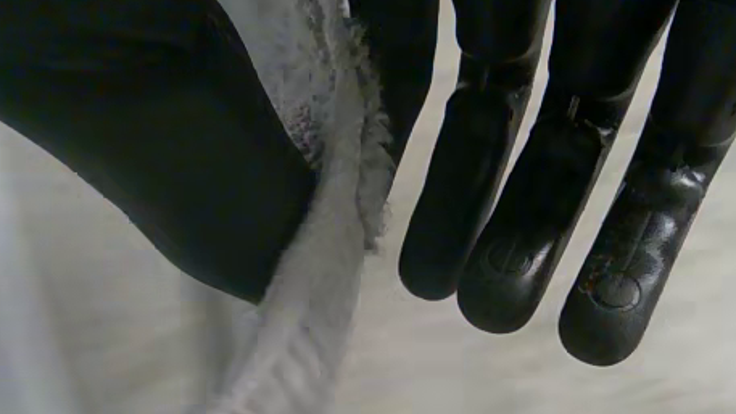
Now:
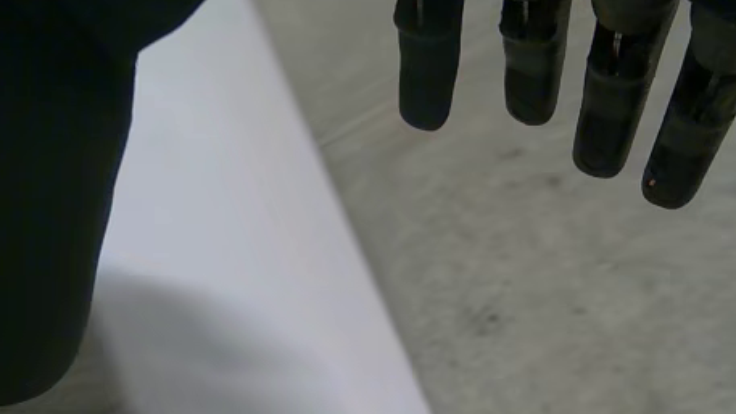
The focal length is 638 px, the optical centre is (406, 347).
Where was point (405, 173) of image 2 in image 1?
out of view
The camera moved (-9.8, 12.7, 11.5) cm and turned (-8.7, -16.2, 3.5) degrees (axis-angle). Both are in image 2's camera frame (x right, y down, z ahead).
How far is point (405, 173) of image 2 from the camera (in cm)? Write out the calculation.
Match in image 1: out of view, so can't triangulate
Estimated depth: about 53.9 cm
